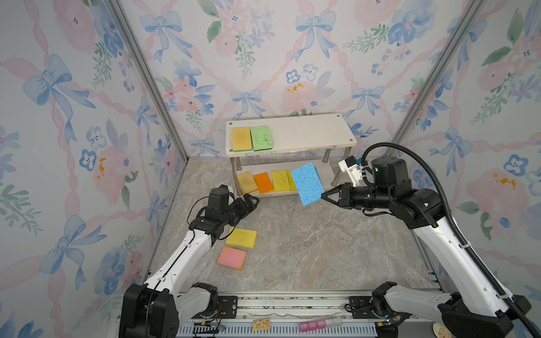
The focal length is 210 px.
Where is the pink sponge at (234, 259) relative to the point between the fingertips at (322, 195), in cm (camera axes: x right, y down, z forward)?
-30.6, 27.5, 21.7
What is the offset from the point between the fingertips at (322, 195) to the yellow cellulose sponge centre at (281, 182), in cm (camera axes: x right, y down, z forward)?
-11.2, -3.5, 38.2
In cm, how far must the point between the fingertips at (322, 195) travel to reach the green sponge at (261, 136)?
32.9
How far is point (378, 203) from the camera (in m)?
0.513
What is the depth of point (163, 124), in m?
1.042
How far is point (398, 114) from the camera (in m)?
1.049
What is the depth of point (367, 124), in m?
1.099
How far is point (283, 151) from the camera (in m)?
0.789
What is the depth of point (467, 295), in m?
0.403
